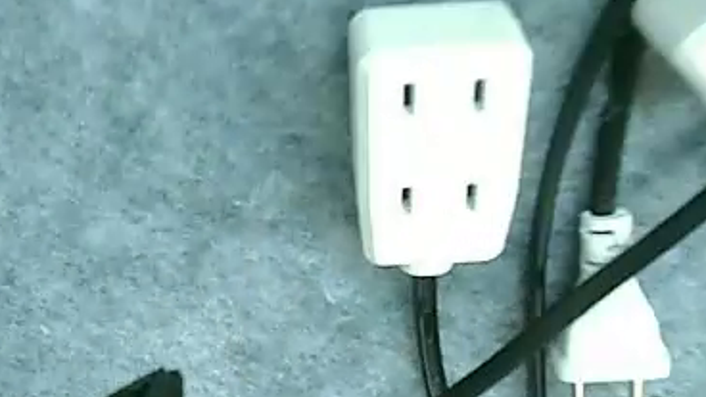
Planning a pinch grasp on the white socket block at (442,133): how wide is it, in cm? Something like 3.1 centimeters.
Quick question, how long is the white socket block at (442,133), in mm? Best guess, 52 millimeters.
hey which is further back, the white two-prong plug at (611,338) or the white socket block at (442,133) It's the white two-prong plug.
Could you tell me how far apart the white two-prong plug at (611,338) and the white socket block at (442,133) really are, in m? Roughly 0.068 meters in a straight line.
